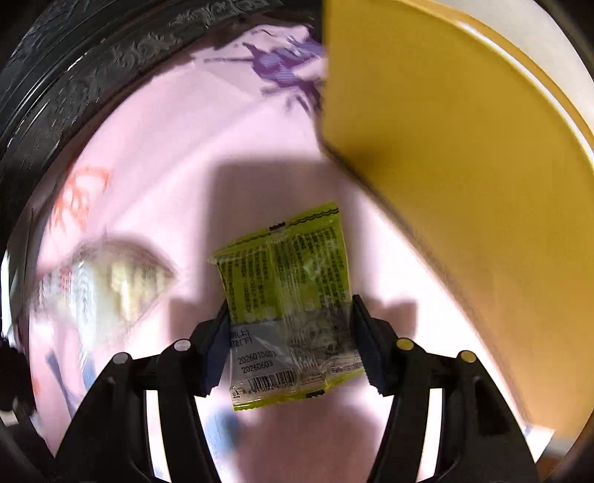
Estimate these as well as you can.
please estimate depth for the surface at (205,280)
131 millimetres

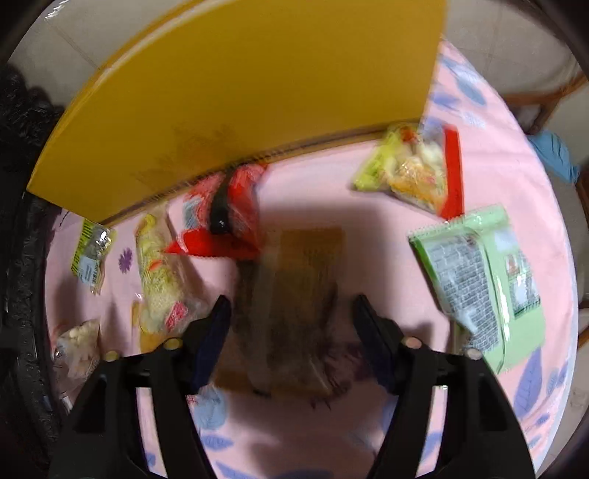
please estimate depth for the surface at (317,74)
87 millimetres

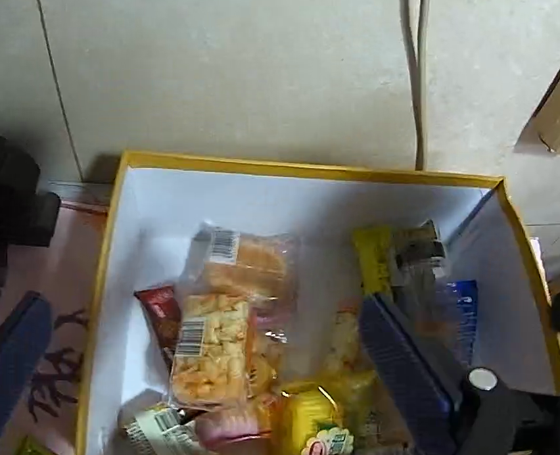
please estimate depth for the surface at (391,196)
319 millimetres

